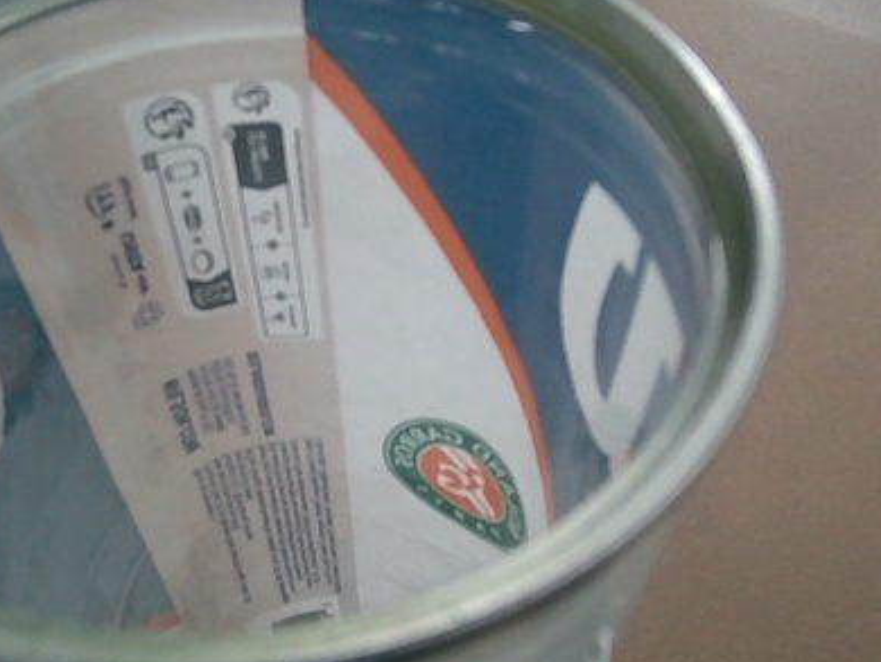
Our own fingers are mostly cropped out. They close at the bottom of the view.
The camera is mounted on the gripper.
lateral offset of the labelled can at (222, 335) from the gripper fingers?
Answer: Left by 1.9 cm
